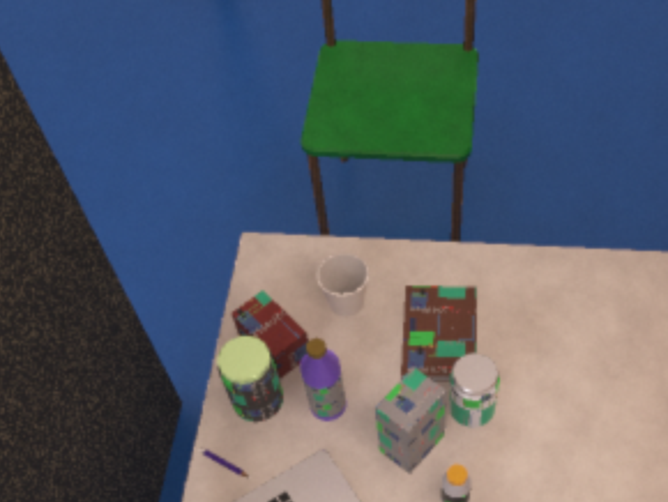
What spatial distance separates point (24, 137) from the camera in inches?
59.12

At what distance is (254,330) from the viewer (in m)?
1.47

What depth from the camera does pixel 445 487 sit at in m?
1.27

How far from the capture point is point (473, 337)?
149.4 centimetres

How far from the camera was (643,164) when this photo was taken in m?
2.74

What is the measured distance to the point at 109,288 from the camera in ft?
6.11

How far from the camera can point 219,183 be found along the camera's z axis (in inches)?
112.15

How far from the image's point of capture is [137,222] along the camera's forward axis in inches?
109.42

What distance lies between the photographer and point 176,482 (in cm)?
222.8
